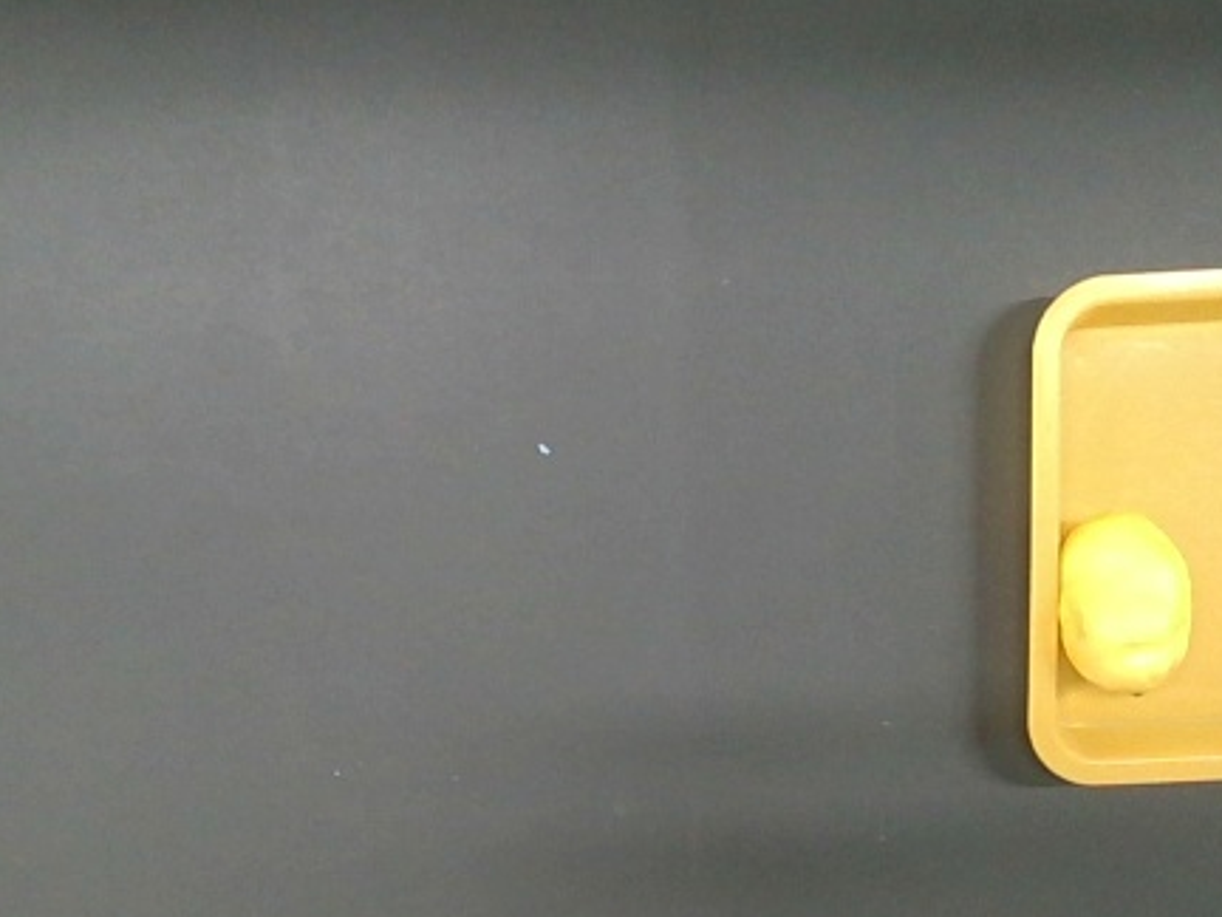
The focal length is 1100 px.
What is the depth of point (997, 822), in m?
0.61
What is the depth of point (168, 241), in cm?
58.3
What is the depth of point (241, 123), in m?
0.57
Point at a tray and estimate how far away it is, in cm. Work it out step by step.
Pixel: (1214, 403)
Opposite edges: (1210, 273), (1210, 776)
Apparent span = 776 − 273 = 503 px
Physical span ≈ 26.2 cm
Distance = focal length × physical span / apparent span = 1100 × 26.2 / 503 = 57.3 cm
